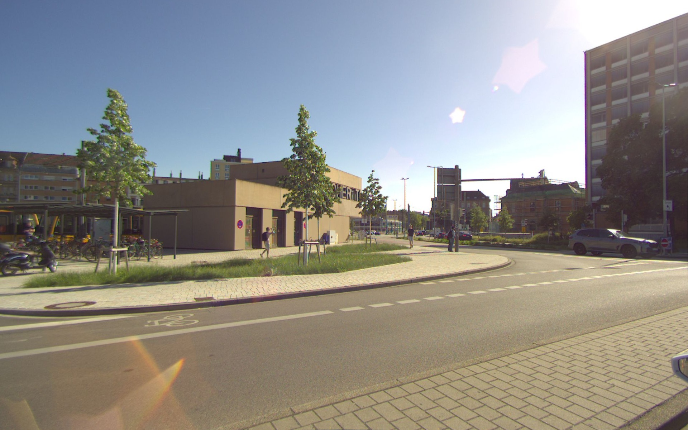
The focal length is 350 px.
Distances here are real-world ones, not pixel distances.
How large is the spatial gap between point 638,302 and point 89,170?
45.7 feet

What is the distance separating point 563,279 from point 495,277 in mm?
1760

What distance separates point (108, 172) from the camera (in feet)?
35.3

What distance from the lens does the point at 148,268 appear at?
1132cm

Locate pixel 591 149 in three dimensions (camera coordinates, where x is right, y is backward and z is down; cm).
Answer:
(5054, -7269, -1345)

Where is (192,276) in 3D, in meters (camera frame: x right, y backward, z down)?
(-4.73, -10.86, 1.75)

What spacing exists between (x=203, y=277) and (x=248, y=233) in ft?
48.1

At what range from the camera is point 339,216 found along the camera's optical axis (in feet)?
124

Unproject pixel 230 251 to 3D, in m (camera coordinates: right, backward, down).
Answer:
(-7.05, -21.40, 1.94)

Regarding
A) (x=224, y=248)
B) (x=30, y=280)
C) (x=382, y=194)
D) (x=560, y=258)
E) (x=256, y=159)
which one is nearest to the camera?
(x=30, y=280)

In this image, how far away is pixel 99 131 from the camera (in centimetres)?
1103

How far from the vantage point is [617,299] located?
7.06 m

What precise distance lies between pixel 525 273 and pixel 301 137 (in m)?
9.35

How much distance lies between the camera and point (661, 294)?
24.8 ft

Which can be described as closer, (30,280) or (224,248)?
(30,280)

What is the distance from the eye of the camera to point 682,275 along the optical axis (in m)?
10.7

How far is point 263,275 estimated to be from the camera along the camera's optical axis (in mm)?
10831

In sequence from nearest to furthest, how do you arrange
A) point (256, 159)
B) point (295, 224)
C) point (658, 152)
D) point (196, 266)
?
1. point (196, 266)
2. point (295, 224)
3. point (256, 159)
4. point (658, 152)

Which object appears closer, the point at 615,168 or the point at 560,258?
the point at 560,258

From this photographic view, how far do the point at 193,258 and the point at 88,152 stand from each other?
802cm

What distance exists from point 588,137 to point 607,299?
3215 inches

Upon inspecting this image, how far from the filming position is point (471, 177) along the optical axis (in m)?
26.6

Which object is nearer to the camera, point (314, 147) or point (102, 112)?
point (102, 112)
